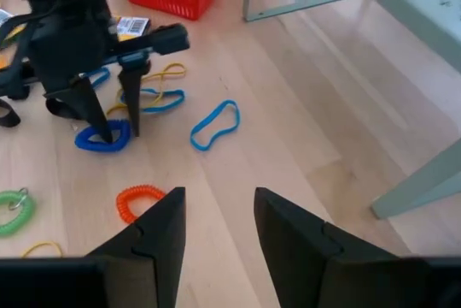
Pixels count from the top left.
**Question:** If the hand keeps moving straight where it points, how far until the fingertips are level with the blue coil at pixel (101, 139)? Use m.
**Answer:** 0.186 m

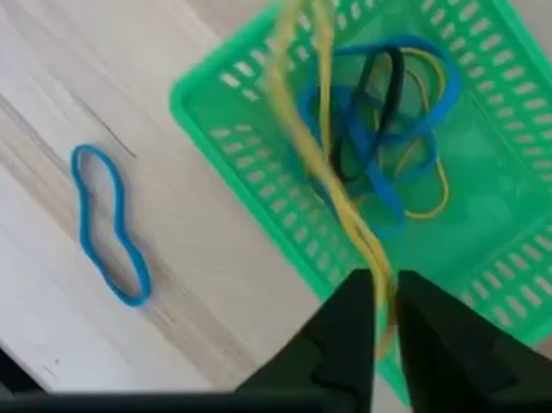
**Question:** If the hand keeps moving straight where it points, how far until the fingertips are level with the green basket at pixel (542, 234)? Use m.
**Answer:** 0.106 m

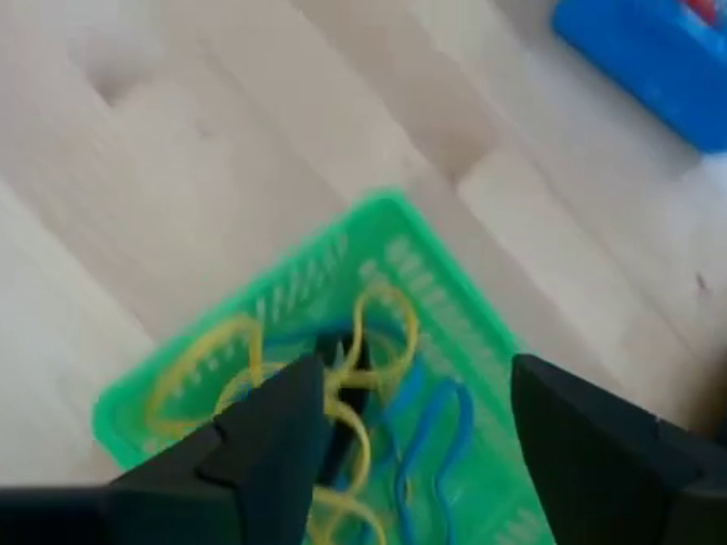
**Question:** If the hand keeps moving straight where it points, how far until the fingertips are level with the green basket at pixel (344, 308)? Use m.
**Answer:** 0.086 m

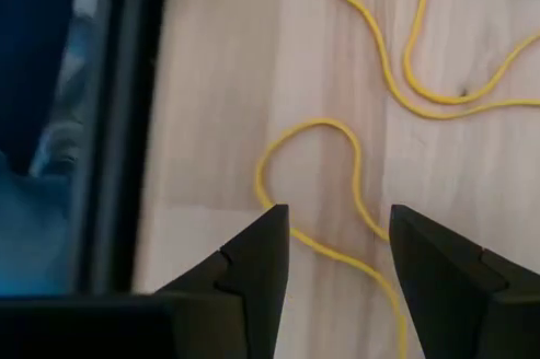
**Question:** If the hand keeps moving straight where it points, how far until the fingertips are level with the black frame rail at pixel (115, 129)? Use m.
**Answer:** 0.036 m

